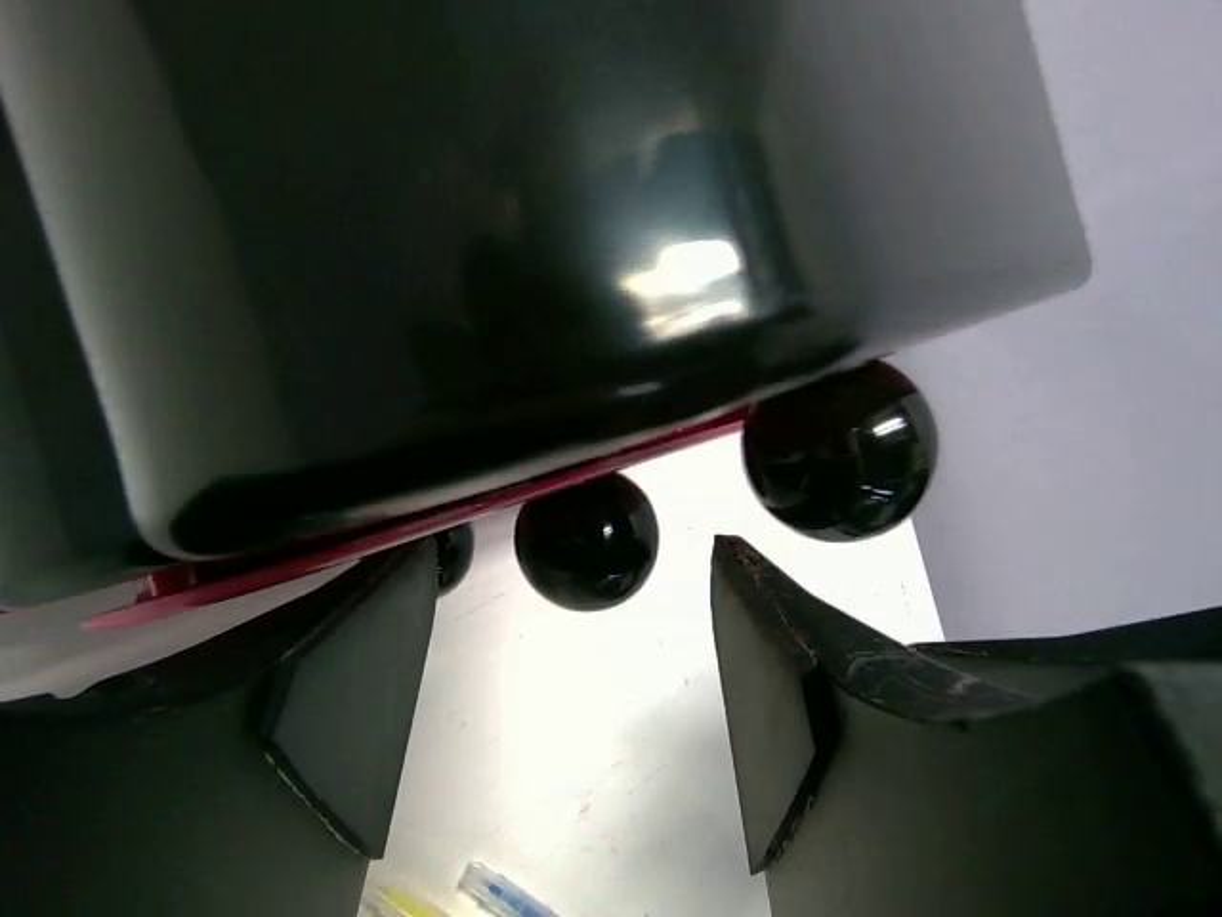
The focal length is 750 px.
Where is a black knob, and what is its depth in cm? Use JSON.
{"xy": [837, 449], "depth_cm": 11.2}
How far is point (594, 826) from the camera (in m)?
0.270
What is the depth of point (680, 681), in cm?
32.3
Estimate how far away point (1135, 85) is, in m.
0.469
